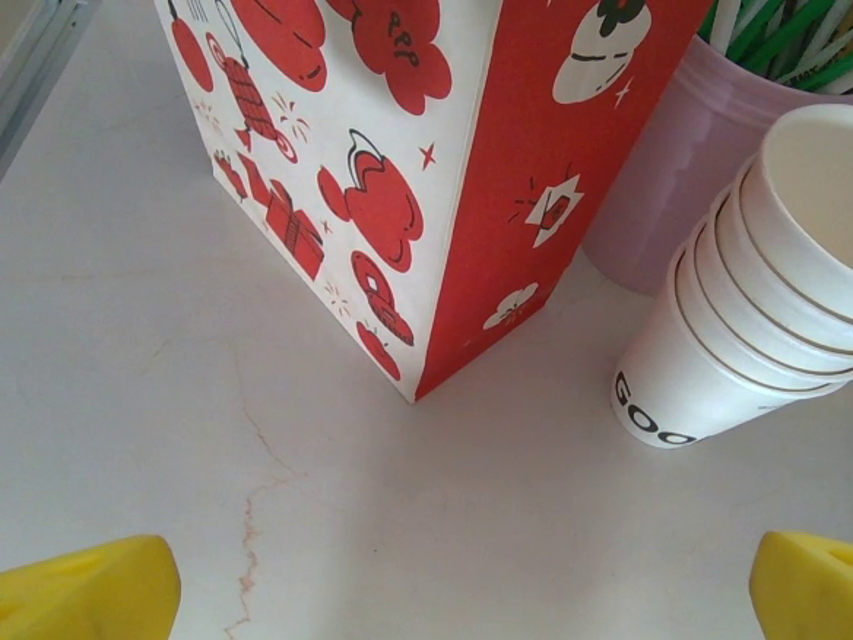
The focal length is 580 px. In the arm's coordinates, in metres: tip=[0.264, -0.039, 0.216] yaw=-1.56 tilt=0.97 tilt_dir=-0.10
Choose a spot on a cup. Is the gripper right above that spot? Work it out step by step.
Cup: at (830, 190)
Going straight down, the gripper lands at: (400, 634)
Error right in the picture ≈ 0.144 m
Error up in the picture ≈ 0.137 m
Picture right, in the arm's axes = (cos(yaw), sin(yaw)) = (cos(-1.56), sin(-1.56)) = (0.011, -1.000)
Picture up, in the arm's axes = (-sin(yaw), cos(yaw)) = (1.000, 0.011)
Move = error right * picture right + error up * picture up = 0.144 * (0.011, -1.000) + 0.137 * (1.000, 0.011) = (0.139, -0.142) m
Goal = tip + move = (0.264, -0.039) + (0.139, -0.142) = (0.403, -0.181) m
Distance to move = sqrt(0.139^2 + (-0.142)^2) = 0.199 m
Lined up (within 0.02 m)? 0.199 >= 0.02, so no
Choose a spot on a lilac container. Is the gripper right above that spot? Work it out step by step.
Lilac container: at (710, 120)
Going straight down, the gripper lands at: (400, 634)
Error right in the picture ≈ 0.130 m
Error up in the picture ≈ 0.208 m
Picture right, in the arm's axes = (cos(yaw), sin(yaw)) = (cos(-1.56), sin(-1.56)) = (0.011, -1.000)
Picture up, in the arm's axes = (-sin(yaw), cos(yaw)) = (1.000, 0.011)
Move = error right * picture right + error up * picture up = 0.130 * (0.011, -1.000) + 0.208 * (1.000, 0.011) = (0.209, -0.128) m
Goal = tip + move = (0.264, -0.039) + (0.209, -0.128) = (0.473, -0.167) m
Distance to move = sqrt(0.209^2 + (-0.128)^2) = 0.245 m
Lined up (within 0.02 m)? 0.245 >= 0.02, so no
